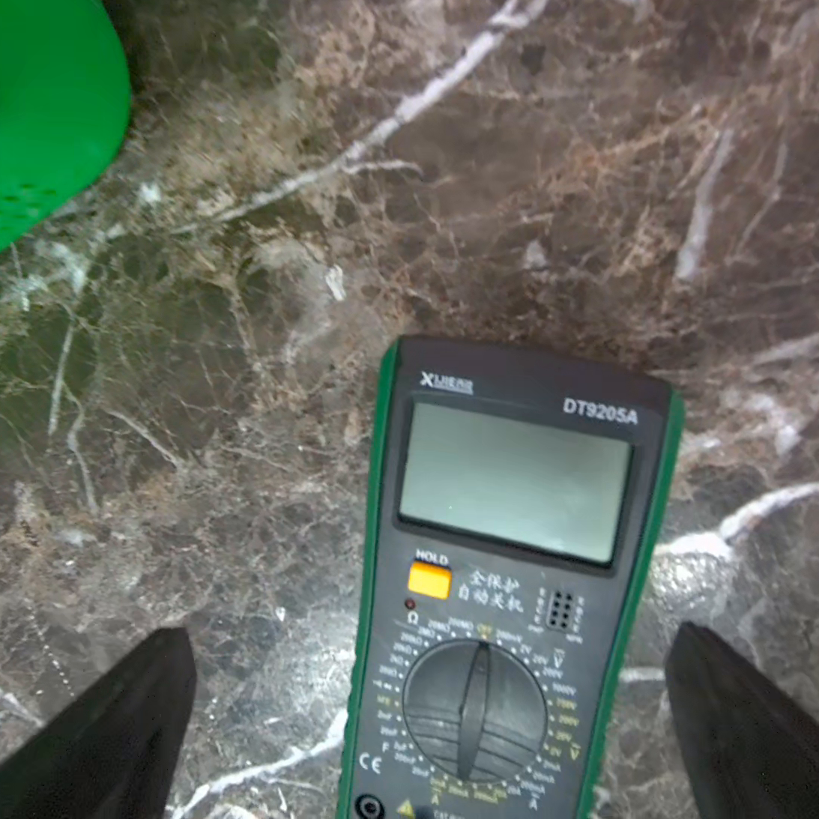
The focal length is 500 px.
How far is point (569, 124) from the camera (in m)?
0.156
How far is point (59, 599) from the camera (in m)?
0.211
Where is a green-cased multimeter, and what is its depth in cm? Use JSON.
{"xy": [510, 536], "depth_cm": 14.8}
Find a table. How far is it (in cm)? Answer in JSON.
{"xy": [806, 232], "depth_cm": 14.8}
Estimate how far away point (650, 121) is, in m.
0.152
